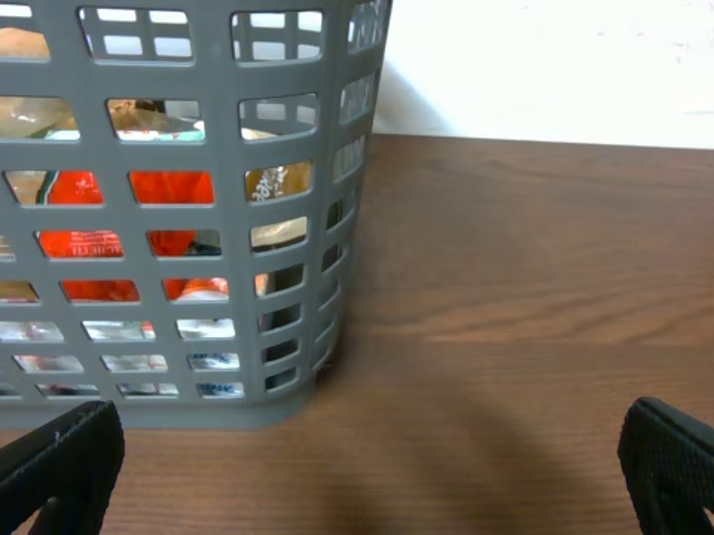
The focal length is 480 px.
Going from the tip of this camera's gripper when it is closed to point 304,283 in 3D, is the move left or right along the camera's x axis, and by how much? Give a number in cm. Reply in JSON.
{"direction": "left", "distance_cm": 2.3}

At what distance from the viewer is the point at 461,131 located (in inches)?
23.80

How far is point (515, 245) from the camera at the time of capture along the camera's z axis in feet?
1.387

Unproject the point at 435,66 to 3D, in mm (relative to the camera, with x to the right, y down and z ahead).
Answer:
(91, -235, 557)

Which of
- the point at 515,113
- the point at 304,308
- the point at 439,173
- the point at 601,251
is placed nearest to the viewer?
the point at 304,308

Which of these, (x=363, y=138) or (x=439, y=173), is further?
(x=439, y=173)

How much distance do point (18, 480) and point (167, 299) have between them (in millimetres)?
122

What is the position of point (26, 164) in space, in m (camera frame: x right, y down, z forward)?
(-0.096, -0.030, 0.141)

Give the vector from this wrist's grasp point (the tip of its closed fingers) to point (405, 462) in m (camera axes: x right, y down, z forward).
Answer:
(0.024, 0.071, 0.164)

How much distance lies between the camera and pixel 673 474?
74 millimetres

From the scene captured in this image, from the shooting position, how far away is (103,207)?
15.3 cm

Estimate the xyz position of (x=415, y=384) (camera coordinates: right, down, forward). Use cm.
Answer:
(3.7, 7.3, 30.0)

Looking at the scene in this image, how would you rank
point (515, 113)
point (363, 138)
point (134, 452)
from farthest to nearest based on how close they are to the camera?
1. point (515, 113)
2. point (134, 452)
3. point (363, 138)

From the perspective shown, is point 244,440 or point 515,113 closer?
point 244,440

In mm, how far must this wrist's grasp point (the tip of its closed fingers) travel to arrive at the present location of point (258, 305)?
107

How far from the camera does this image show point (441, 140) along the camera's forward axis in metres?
0.595

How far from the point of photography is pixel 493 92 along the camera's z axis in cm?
57.4

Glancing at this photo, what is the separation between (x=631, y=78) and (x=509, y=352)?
16.97 inches

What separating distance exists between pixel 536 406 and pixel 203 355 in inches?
7.73

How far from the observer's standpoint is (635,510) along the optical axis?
0.083 metres

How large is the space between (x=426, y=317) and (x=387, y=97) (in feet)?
1.101

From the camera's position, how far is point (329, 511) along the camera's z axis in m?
0.237

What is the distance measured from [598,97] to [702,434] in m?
0.602

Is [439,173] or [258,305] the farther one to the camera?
[439,173]

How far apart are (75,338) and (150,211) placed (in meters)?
0.077

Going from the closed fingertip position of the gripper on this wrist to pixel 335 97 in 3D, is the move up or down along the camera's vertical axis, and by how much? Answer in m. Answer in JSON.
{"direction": "up", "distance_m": 0.086}

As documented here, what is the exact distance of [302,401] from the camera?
11.05 inches
